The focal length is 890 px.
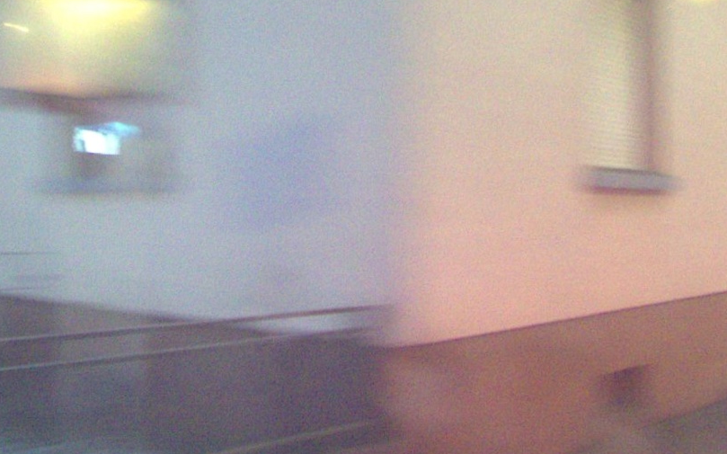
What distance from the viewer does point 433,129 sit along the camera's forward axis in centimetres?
458

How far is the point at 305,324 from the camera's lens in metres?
4.92

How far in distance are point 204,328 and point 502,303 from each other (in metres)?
1.74

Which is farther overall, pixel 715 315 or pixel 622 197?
pixel 715 315

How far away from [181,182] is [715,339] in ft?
14.7

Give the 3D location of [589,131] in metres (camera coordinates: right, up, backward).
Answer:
(1.34, 0.56, -5.89)

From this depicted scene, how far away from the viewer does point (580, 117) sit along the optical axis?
5802 mm

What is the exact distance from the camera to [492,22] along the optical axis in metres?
5.02

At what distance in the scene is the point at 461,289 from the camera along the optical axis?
477 centimetres

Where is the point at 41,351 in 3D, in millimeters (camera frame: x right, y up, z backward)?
(-2474, -940, -6588)

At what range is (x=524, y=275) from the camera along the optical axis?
529 cm

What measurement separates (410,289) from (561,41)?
1990mm

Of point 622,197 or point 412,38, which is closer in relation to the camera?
point 412,38

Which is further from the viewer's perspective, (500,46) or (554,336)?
(554,336)

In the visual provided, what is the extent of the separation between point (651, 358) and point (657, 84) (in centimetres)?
186

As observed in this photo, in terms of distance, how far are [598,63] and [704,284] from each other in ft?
6.56

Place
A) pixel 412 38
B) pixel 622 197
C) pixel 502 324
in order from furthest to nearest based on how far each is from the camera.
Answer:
pixel 622 197 → pixel 502 324 → pixel 412 38

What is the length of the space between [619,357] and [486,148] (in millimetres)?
2079

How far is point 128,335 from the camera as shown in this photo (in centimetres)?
589

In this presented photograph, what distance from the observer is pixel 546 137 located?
18.1 feet

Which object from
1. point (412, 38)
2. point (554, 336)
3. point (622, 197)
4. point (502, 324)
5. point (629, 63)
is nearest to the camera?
point (412, 38)

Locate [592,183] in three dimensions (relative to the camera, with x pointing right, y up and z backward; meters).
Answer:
(1.38, 0.26, -5.96)

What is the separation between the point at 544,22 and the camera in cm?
546
